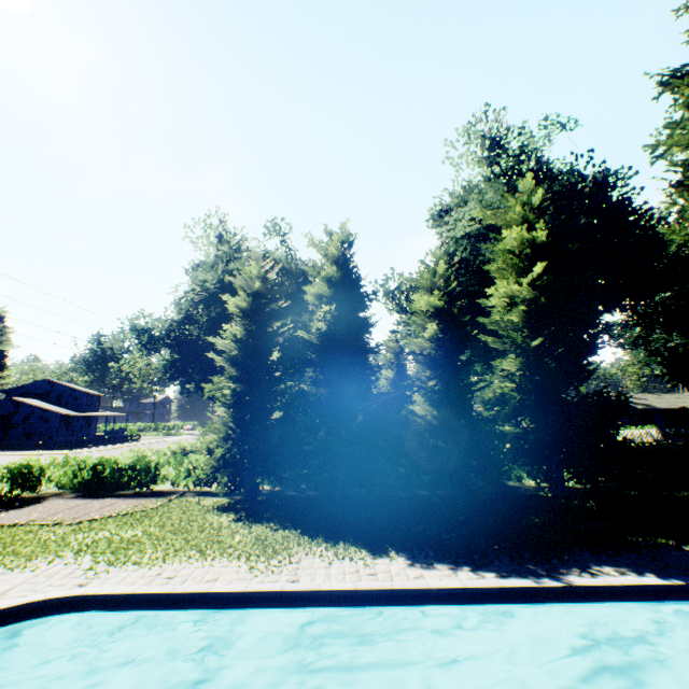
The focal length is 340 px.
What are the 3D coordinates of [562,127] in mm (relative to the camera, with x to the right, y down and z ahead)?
(17432, -17346, 27547)

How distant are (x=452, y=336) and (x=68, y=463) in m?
21.3

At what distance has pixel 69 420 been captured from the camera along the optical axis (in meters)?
52.4

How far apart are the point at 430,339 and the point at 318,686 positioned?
13622mm

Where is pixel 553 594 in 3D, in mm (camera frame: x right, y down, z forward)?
(4801, 5739, 7898)

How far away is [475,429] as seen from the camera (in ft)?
51.2

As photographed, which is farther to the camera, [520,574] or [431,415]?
[431,415]

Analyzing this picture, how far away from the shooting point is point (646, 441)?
131ft

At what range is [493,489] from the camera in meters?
18.1

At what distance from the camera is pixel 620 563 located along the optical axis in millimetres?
9055

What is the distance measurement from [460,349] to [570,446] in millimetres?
6330

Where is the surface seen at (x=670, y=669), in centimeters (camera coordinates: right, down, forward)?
(722, 719, 763)

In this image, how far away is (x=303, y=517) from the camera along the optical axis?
13430 mm

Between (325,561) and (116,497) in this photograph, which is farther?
(116,497)

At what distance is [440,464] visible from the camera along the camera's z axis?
56.9 feet

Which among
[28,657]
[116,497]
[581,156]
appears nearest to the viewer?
[28,657]

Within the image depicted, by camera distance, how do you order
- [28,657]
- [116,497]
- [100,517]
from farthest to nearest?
[116,497] > [100,517] > [28,657]

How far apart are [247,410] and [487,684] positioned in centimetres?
1240

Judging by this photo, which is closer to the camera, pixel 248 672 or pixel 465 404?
pixel 248 672

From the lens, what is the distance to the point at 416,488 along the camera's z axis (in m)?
18.6

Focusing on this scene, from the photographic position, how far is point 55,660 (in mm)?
7426

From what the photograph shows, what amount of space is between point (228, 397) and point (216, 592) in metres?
9.29

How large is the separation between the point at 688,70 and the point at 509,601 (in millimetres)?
22604
